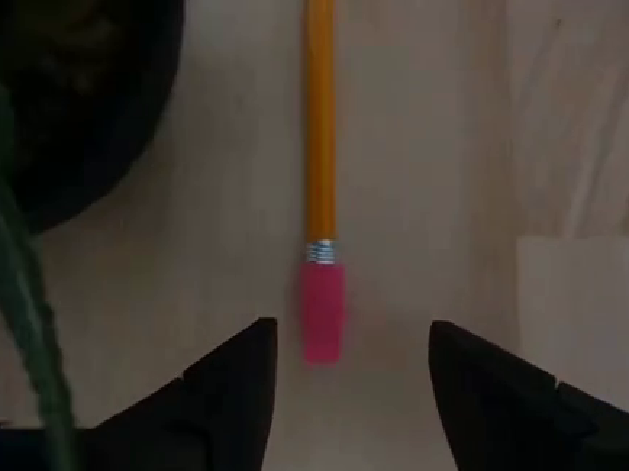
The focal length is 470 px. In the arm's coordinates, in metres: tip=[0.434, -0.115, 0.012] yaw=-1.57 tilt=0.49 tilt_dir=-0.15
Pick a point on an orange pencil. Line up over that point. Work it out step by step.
Orange pencil: pixel (323, 273)
Going straight down, the gripper lands at: (351, 344)
Error right in the image ≈ -0.007 m
Error up in the image ≈ 0.019 m
Image right, in the arm's axes = (cos(yaw), sin(yaw)) = (cos(-1.57), sin(-1.57)) = (0.001, -1.000)
Image up, in the arm's axes = (-sin(yaw), cos(yaw)) = (1.000, 0.001)
Move = error right * image right + error up * image up = -0.007 * (0.001, -1.000) + 0.019 * (1.000, 0.001) = (0.019, 0.007) m
Goal = tip + move = (0.434, -0.115) + (0.019, 0.007) = (0.453, -0.108) m
Length of the move = sqrt(0.019^2 + 0.007^2) = 0.02025 m
Lined up to begin with (within 0.02 m)? 0.02025 >= 0.02, so no
